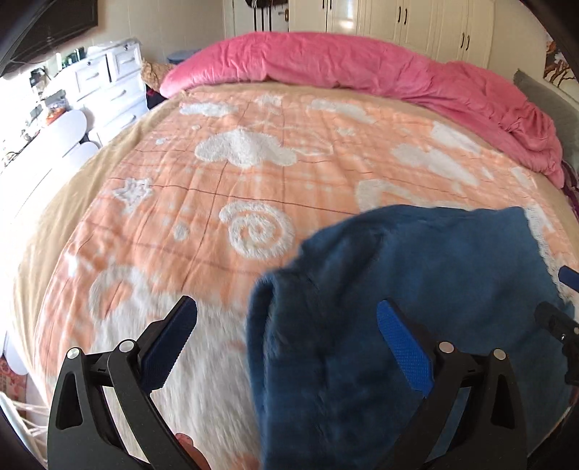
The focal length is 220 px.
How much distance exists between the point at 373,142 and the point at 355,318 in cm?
29.3

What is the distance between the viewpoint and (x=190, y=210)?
215 mm

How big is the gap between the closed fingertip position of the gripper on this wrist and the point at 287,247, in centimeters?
6.7

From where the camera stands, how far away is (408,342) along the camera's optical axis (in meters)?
0.072

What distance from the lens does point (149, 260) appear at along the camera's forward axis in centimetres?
17.8

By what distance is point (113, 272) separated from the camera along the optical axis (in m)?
0.165

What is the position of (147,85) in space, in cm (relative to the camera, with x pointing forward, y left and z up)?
(95.0, 89.1, 97.6)

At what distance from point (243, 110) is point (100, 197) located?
0.989 ft

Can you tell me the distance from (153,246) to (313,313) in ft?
0.526

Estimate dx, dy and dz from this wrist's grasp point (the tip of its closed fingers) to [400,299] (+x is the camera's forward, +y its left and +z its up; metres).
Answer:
(0.008, -0.080, -0.009)

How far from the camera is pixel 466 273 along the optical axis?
0.159 meters

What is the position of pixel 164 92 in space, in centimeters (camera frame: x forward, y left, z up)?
(59.9, 45.7, 54.0)

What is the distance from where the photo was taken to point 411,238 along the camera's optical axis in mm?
174

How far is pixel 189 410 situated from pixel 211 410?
1.7cm

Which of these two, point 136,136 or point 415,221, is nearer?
point 415,221

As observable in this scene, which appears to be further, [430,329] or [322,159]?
[322,159]

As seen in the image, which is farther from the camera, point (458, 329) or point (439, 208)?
point (439, 208)

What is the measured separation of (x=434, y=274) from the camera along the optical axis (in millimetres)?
151

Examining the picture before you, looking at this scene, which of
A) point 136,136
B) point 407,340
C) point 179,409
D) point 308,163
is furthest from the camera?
point 136,136

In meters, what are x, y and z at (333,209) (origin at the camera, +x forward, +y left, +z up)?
(0.220, -0.046, 0.029)

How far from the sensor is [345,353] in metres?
0.119

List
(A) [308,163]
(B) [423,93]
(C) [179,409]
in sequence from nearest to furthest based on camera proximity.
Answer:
(C) [179,409] → (A) [308,163] → (B) [423,93]

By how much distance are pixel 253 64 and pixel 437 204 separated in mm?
627

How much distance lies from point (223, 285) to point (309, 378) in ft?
0.318

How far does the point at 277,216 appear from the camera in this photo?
0.697 ft

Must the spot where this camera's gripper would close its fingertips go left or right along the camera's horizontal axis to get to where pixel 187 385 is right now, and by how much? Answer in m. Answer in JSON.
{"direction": "left", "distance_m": 0.068}

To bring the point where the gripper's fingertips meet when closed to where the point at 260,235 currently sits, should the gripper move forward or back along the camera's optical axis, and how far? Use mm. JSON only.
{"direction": "forward", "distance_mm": 68}
